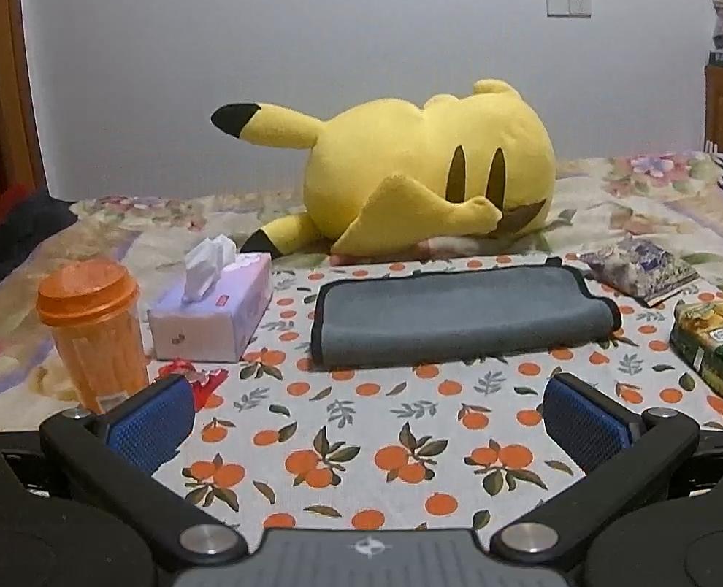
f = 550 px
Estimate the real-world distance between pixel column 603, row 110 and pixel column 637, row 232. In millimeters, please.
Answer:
I get 1190 millimeters.
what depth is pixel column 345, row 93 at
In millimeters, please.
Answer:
Pixel column 345, row 93 sits about 1734 millimeters away.
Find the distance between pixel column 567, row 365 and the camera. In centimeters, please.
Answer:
About 47 centimeters from the camera.
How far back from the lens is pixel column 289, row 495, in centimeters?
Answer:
35 centimeters.
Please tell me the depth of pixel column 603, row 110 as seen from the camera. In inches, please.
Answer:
Pixel column 603, row 110 sits about 69 inches away.
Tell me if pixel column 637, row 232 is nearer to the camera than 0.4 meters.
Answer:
No
